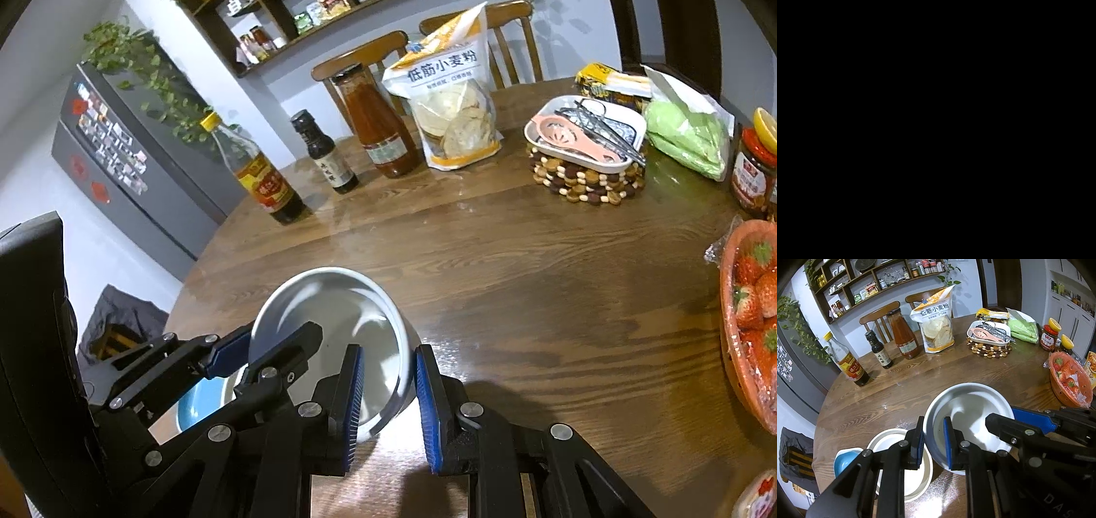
Input: Work out whether the small blue bowl at column 845, row 460 or the flour bag at column 936, row 324 is the more distant one.
Output: flour bag
Input: Work out how far the wooden table at column 916, row 386 is from the camera's viewpoint. (Unit: cm) Round it. Number only.
Output: 35
Input: What is the distance between the camera and the surface at column 892, row 396, in cm? Round it. Number only.
Output: 35
